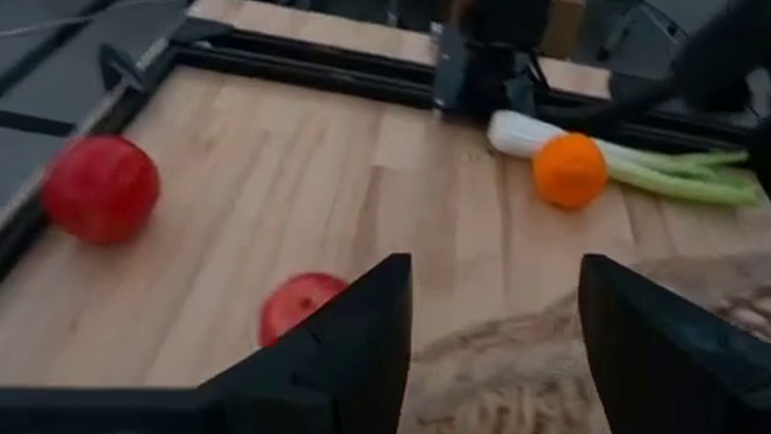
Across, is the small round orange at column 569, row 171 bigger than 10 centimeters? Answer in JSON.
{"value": false}
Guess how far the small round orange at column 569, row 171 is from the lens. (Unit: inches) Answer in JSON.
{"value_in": 22.6}
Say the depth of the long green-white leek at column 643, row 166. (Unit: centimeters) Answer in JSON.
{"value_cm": 64.1}
